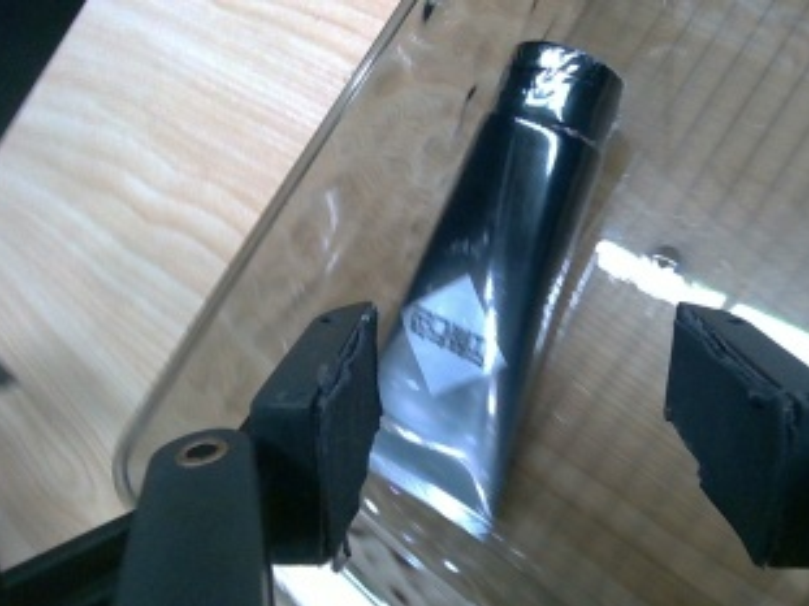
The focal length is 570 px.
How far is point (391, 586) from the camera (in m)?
0.19
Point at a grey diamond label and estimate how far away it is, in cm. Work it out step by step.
Location: (451, 329)
Edges: (437, 292), (473, 381)
Span in pixels = sqrt((473 - 437)^2 + (381 - 292)^2) = 96 px
Physical span: about 2.9 cm
Distance = focal length * physical span / span in pixels = 570 * 2.9 / 96 = 17.2 cm
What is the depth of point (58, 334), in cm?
26.2
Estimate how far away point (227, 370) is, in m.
0.15
